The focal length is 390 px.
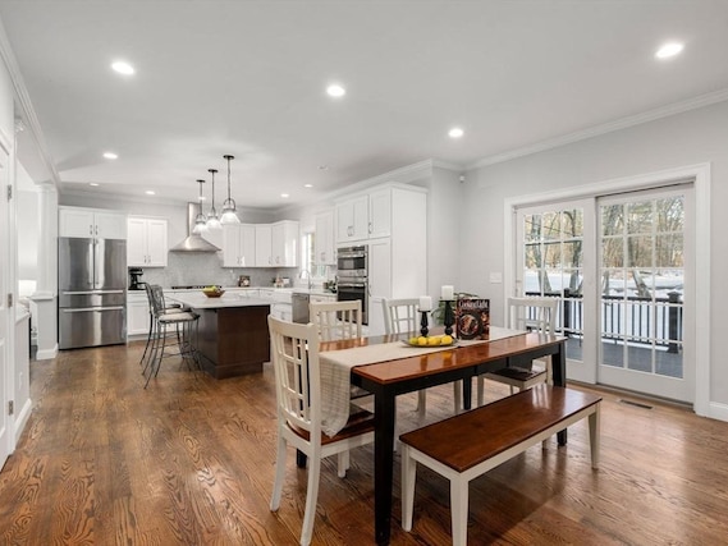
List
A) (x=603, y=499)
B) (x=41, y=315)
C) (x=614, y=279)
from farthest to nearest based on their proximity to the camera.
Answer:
(x=41, y=315) > (x=614, y=279) > (x=603, y=499)

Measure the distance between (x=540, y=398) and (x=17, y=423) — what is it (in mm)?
3672

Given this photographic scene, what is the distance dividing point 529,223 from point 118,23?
4.15 metres

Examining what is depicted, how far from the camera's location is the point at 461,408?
332 cm

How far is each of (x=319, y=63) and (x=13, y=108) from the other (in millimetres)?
2267

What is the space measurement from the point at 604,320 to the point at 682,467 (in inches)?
71.3

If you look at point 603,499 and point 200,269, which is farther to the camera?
point 200,269

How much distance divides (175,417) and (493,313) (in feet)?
11.7

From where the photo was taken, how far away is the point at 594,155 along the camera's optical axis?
3.83 meters

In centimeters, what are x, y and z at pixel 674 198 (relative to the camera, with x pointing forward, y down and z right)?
(344, -67, 282)

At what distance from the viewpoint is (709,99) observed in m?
3.07

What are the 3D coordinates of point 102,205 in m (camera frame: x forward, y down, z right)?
(7.06, -1.19, -4.58)

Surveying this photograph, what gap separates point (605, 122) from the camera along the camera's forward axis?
3622 millimetres

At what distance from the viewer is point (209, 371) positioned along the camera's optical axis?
475cm

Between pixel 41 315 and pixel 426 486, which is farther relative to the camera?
pixel 41 315

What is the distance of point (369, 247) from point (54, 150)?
3.76 metres

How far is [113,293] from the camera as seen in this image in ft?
21.1

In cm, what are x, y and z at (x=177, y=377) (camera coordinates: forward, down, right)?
(456, 120, -213)

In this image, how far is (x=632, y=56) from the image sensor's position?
8.29ft

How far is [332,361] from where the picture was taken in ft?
6.76

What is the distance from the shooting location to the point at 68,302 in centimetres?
617

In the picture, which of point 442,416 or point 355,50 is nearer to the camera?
point 355,50

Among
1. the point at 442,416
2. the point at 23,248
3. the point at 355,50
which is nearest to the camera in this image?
the point at 355,50
